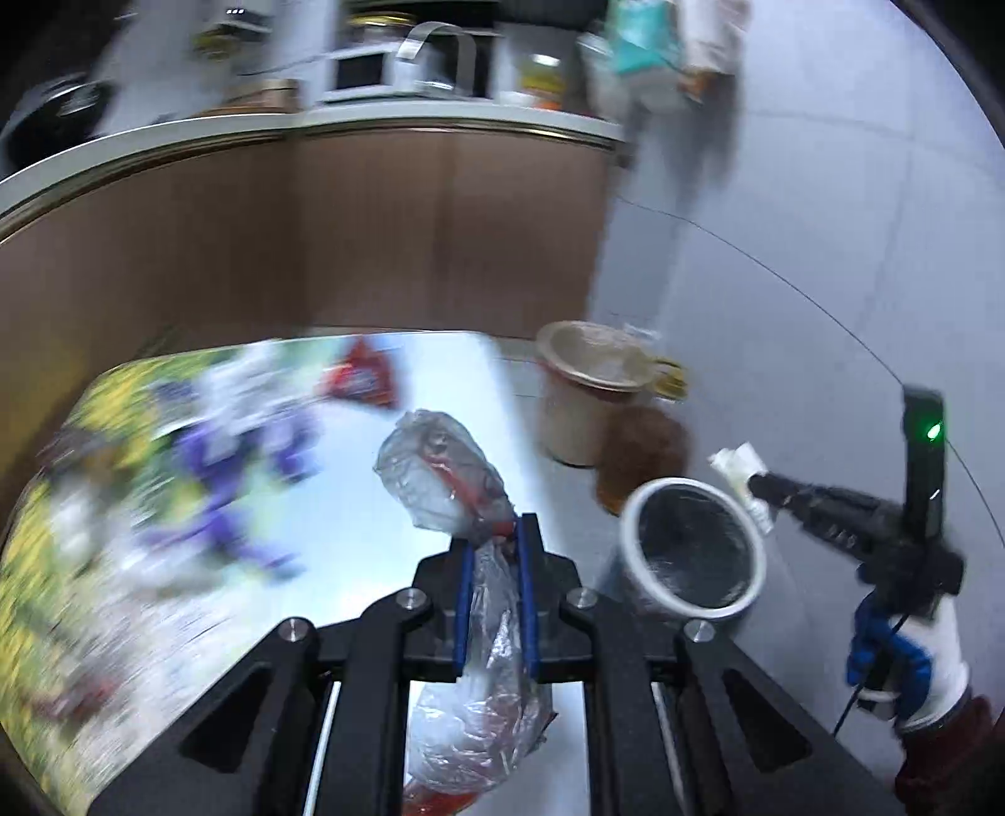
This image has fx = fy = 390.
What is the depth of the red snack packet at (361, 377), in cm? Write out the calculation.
Physical size: about 5.3 cm
Opposite edges: (358, 401), (368, 342)
Size in pixels = sqrt((368 - 358)^2 + (401 - 342)^2) = 60 px
Depth = focal length * physical size / size in pixels = 390 * 5.3 / 60 = 34.5 cm
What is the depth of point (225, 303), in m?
0.679
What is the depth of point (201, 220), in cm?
51.5
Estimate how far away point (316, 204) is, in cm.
89.5
